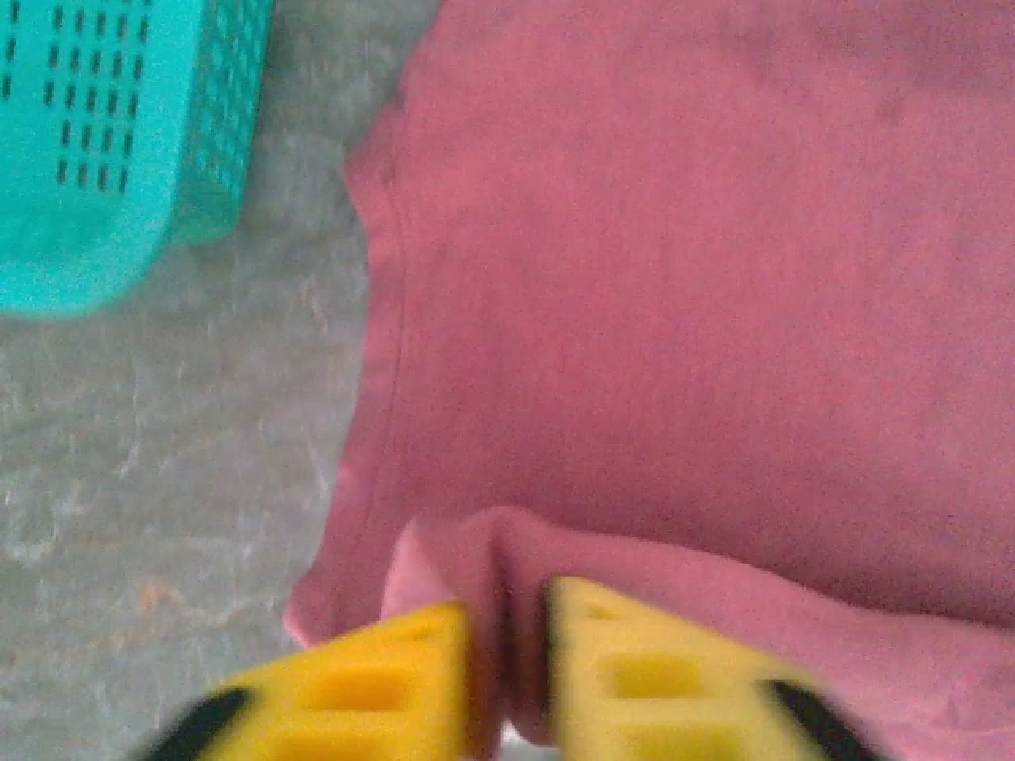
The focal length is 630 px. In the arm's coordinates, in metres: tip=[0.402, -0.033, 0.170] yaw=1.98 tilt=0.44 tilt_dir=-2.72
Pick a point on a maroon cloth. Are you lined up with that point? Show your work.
Maroon cloth: at (692, 241)
Where the gripper would land: (515, 463)
Offset right in the picture ≈ 0.070 m
Offset up in the picture ≈ 0.086 m
Picture right, in the arm's axes = (cos(yaw), sin(yaw)) = (cos(1.98), sin(1.98)) = (-0.398, 0.917)
Picture up, in the arm's axes = (-sin(yaw), cos(yaw)) = (-0.917, -0.398)
Move = offset right × picture right + offset up × picture up = 0.070 × (-0.398, 0.917) + 0.086 × (-0.917, -0.398) = (-0.107, 0.030) m
Goal = tip + move = (0.402, -0.033) + (-0.107, 0.030) = (0.295, -0.003) m
Distance to move = √((-0.107)² + 0.030²) = 0.111 m
Lined up (within 0.02 m)? 0.111 ≥ 0.02, so no
